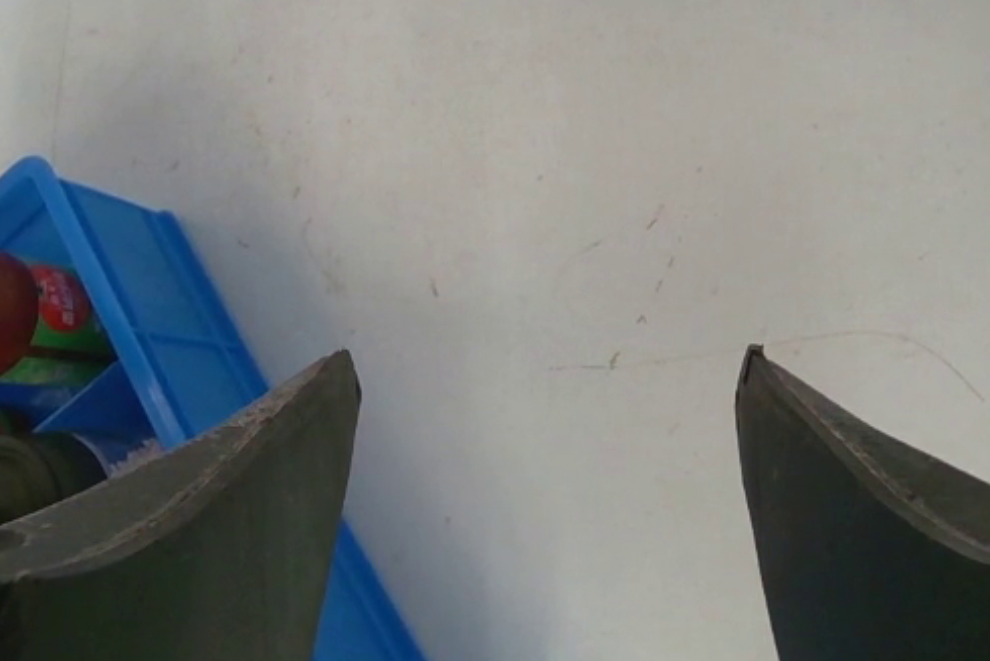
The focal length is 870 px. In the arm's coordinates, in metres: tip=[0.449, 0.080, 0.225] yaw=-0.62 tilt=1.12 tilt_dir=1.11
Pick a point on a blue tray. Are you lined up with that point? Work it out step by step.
Blue tray: at (178, 381)
Going straight down, the gripper lands at: (709, 428)
Gap right in the image ≈ -0.198 m
Gap up in the image ≈ 0.017 m
Image right, in the arm's axes = (cos(yaw), sin(yaw)) = (cos(-0.62), sin(-0.62)) = (0.814, -0.581)
Image up, in the arm's axes = (-sin(yaw), cos(yaw)) = (0.581, 0.814)
Move = gap right × image right + gap up × image up = -0.198 × (0.814, -0.581) + 0.017 × (0.581, 0.814) = (-0.151, 0.129) m
New position = tip + move = (0.449, 0.080) + (-0.151, 0.129) = (0.298, 0.209) m
Distance to move = √((-0.151)² + 0.129²) = 0.199 m
Lined up (within 0.02 m)? 0.199 ≥ 0.02, so no
